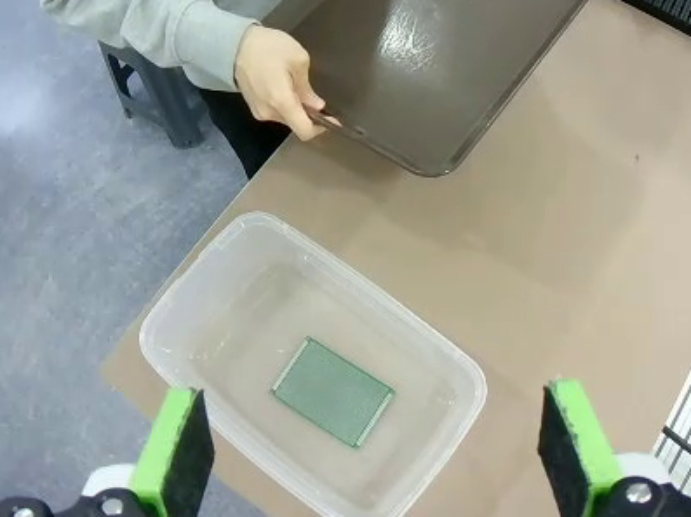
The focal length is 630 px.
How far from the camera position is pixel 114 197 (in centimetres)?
182.0

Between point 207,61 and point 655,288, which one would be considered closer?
point 207,61

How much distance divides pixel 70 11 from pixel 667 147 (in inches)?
30.59

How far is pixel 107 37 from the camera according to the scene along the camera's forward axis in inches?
25.05

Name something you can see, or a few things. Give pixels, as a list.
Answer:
- clear plastic box [221, 303]

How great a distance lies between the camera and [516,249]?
29.24 inches

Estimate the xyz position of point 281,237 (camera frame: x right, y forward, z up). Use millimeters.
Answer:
(-70, 678, 22)

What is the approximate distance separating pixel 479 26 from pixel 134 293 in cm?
133.7

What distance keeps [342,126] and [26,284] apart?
149.3 cm

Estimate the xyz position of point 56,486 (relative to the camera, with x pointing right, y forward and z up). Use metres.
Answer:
(-0.791, 1.524, -0.635)

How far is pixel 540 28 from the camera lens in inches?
25.29

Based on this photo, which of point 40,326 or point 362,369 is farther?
point 40,326

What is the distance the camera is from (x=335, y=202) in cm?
78.5

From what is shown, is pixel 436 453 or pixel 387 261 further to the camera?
pixel 387 261

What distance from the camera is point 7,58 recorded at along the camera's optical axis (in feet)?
6.833

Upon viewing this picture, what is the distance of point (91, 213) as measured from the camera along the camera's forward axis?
71.21 inches

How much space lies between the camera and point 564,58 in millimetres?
838

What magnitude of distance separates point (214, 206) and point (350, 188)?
3.510ft
